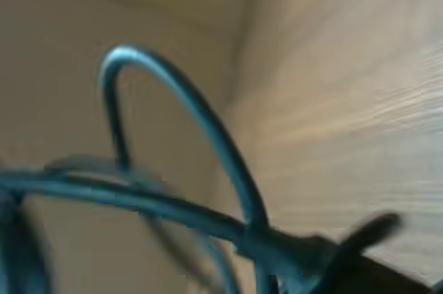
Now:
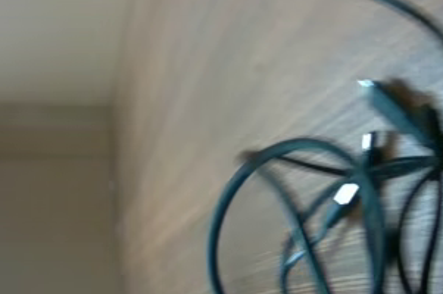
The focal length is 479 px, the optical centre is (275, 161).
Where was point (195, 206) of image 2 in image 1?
[363, 114]
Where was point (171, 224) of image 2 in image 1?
[313, 125]
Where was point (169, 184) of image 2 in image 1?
[325, 82]
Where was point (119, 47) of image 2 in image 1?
out of view
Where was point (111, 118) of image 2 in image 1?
out of view
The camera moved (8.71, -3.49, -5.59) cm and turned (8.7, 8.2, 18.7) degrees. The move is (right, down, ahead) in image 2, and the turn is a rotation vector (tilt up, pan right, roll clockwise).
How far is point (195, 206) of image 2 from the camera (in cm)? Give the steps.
In image 1: (363, 114)
Lens distortion: small
With the camera's turn undone = (363, 114) rotated by (-8.7, -8.2, -18.7) degrees = (287, 172)
Disparity in x = 287 - 195 = 92 px
Pixels from centre = 287 - 275 = 12 px
Depth = (focal length * move right - pixels from centre * move ahead) / disparity = (479 * 8.71 - 12 * (-5.59)) / 92 = (4172.09 - (-67.08)) / 92 = 4239.17 / 92 = 46.1 cm
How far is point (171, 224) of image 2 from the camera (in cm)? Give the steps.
In image 1: (313, 125)
Lens distortion: small
With the camera's turn undone = (313, 125) rotated by (-8.7, -8.2, -18.7) degrees = (244, 198)
Disparity in x = 244 - 171 = 73 px
Pixels from centre = 244 - 275 = -31 px
Depth = (focal length * move right - pixels from centre * move ahead) / disparity = (479 * 8.71 - (-31) * (-5.59)) / 73 = (4172.09 - 173.29) / 73 = 3998.8 / 73 = 54.8 cm
